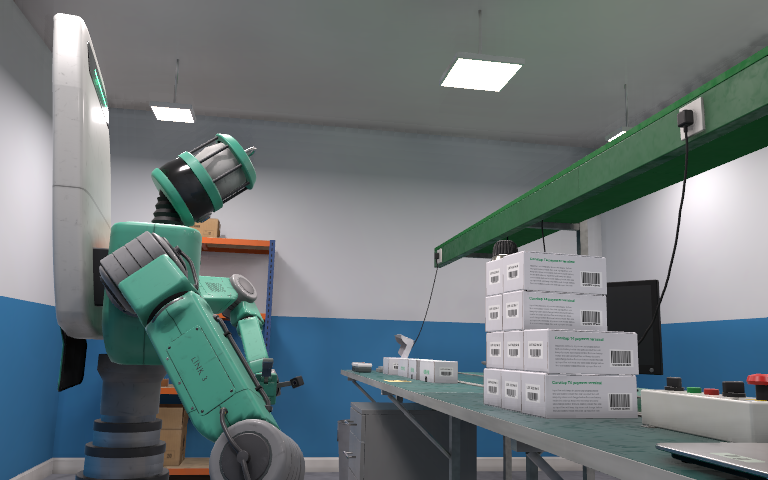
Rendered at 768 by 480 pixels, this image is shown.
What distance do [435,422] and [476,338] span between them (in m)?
2.023

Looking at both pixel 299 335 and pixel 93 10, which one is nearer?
pixel 93 10

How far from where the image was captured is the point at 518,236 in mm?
3459

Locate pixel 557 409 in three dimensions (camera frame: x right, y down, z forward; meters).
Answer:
(0.328, 0.320, 1.201)

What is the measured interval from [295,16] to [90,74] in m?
2.394

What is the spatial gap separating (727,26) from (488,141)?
6.955 ft

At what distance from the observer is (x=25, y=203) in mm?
3588

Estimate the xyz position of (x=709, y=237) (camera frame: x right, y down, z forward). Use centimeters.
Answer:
(201.9, -1.5, 394.0)

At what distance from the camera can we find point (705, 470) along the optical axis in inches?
26.93

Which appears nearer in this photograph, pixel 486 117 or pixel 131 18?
pixel 131 18

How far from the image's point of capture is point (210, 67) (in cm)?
400.8

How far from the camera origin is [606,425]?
1105mm

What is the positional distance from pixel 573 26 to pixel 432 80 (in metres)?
1.009

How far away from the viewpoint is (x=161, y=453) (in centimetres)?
119.3

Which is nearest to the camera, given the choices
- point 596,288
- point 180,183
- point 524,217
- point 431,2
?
point 180,183

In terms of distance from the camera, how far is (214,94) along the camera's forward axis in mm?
4436

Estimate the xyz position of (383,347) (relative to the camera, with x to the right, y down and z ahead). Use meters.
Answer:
(-0.004, 0.810, 4.789)

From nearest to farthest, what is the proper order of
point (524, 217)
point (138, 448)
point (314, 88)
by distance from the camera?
point (138, 448) → point (524, 217) → point (314, 88)

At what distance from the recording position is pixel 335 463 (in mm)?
4577

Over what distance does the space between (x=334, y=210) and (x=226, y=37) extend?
1.664m

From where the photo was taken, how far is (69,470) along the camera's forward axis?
427.2cm

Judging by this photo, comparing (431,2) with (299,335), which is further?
(299,335)

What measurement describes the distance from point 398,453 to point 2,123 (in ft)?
8.440
